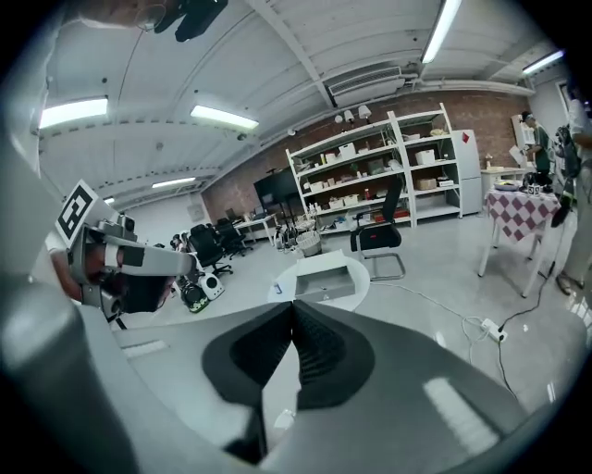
camera depth of the surface at (187, 177): 3.54 meters
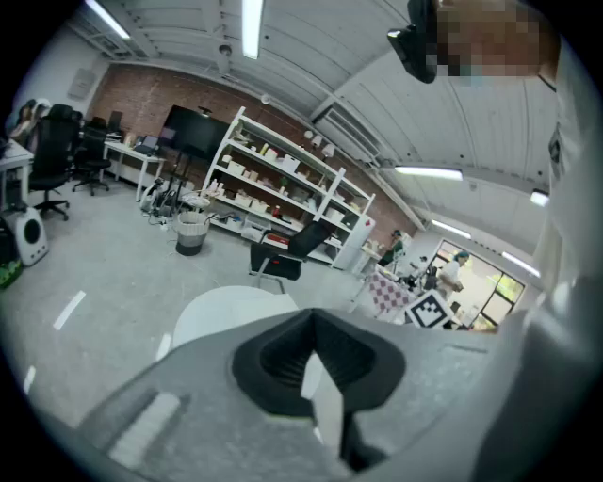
camera depth of the surface at (329, 211): 3.09 meters
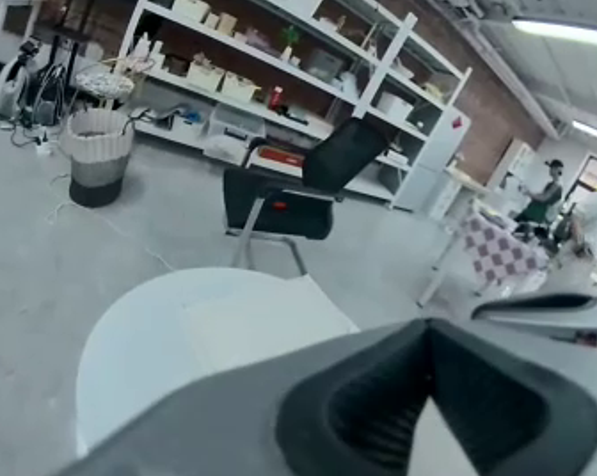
camera depth of the surface at (411, 126): 2.68 meters
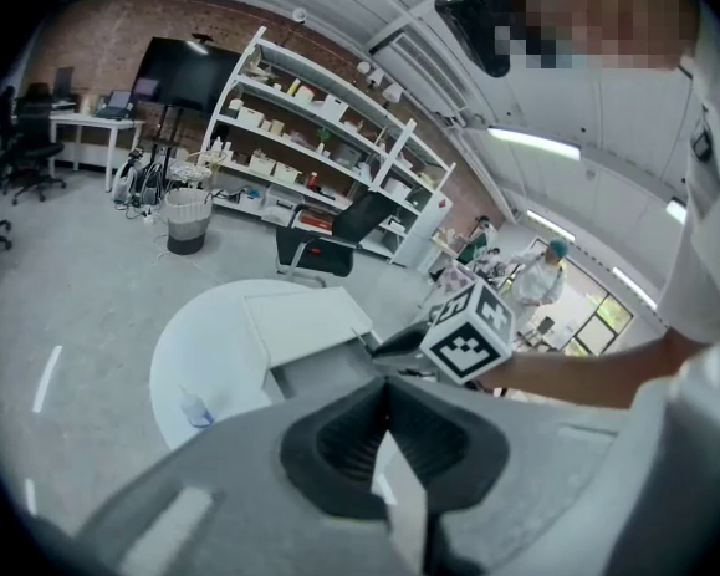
camera depth of the surface at (343, 185): 2.64 meters
